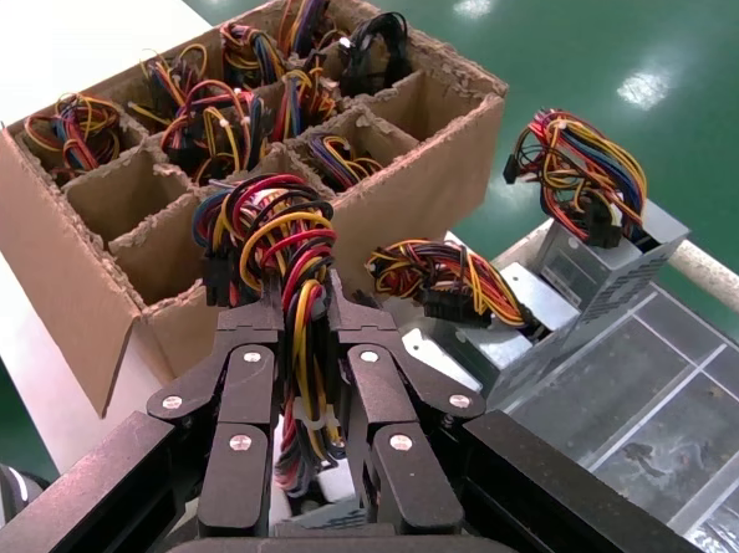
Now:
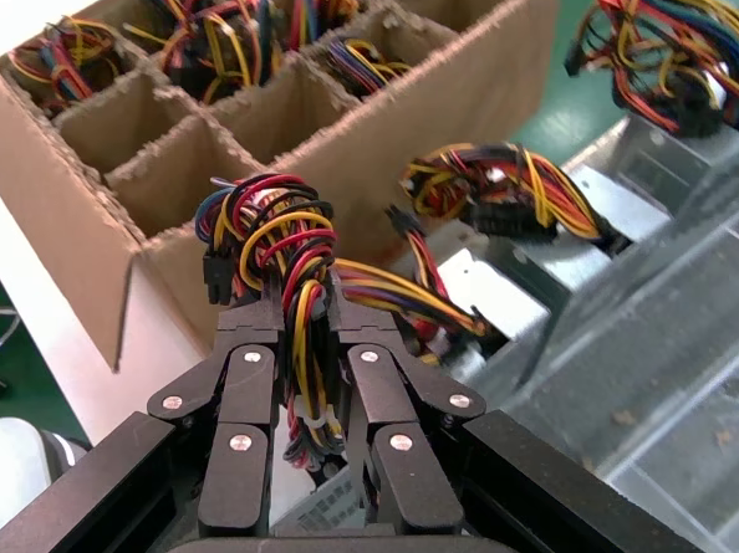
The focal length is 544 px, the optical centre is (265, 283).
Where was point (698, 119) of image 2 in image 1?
[603, 232]
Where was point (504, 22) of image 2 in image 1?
[455, 136]
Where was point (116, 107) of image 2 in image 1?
[118, 178]
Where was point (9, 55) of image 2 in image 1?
[23, 123]
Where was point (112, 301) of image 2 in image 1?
[108, 357]
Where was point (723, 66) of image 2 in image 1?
[620, 195]
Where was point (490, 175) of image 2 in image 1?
[438, 266]
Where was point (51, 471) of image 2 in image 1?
[5, 506]
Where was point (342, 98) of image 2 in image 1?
[318, 188]
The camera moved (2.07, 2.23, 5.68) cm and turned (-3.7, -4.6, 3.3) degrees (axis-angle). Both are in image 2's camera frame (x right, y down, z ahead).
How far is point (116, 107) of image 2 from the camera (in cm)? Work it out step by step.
Match in image 1: (118, 178)
Lens distortion: small
With the camera's turn undone = (118, 178) rotated by (3.7, 4.6, -3.3) degrees = (156, 151)
Parallax in y = 151 - 107 = 44 px
Pixels from centre = 151 - 283 = -132 px
Depth = (focal length · move down - pixels from centre · move ahead) / parallax = (544 · 2.23 - (-132) · 5.68) / 44 = (1213.12 - (-749.76)) / 44 = 1962.88 / 44 = 44.6 cm
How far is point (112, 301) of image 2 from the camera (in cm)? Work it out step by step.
Match in image 1: (108, 357)
Lens distortion: small
With the camera's turn undone = (108, 357) rotated by (3.7, 4.6, -3.3) degrees = (159, 328)
Parallax in x = 159 - 112 = 47 px
Pixels from centre = 159 - 265 = -106 px
Depth = (focal length · move right - pixels from centre · move ahead) / parallax = (544 · 2.07 - (-106) · 5.68) / 47 = (1126.08 - (-602.08)) / 47 = 1728.16 / 47 = 36.8 cm
